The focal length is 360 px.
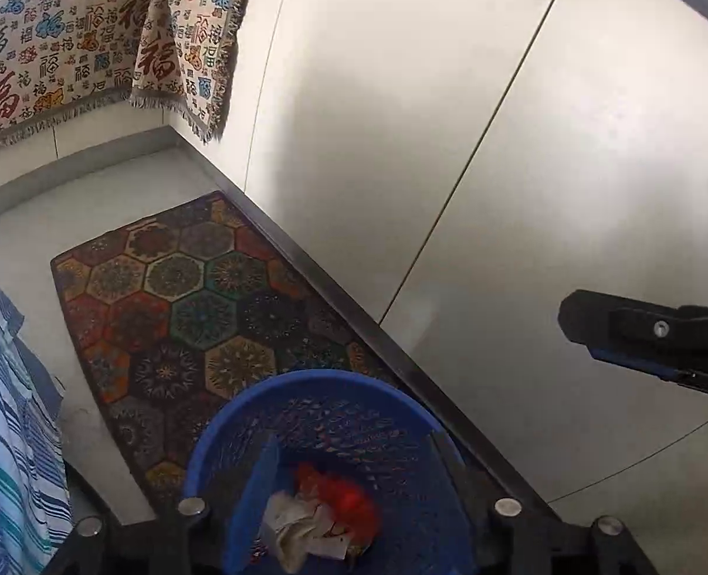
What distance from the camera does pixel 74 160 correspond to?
72.7cm

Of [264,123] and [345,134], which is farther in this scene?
[264,123]

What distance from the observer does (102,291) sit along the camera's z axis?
0.608 m

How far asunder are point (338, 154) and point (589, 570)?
0.556m

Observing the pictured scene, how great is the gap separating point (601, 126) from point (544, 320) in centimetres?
23.8

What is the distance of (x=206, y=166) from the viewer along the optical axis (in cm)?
87.3

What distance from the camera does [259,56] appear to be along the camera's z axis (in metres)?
0.553

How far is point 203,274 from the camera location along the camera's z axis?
70.7cm

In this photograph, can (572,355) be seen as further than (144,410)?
No

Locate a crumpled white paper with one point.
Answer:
[295,528]

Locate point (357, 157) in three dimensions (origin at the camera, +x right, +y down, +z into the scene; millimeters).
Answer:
(6, -192, 506)

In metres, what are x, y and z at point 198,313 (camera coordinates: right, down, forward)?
(-0.297, 0.043, 0.645)

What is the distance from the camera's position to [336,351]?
680 millimetres

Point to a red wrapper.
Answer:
(348,495)

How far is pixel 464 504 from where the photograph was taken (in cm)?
7.4

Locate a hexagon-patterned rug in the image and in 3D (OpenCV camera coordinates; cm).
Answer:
(178, 300), at (-34.3, 1.7, 65.0)

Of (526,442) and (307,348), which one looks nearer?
(526,442)

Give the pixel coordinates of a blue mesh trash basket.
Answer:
(261, 422)

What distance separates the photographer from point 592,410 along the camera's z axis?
367mm

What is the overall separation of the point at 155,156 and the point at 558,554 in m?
1.159

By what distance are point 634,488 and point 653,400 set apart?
153mm
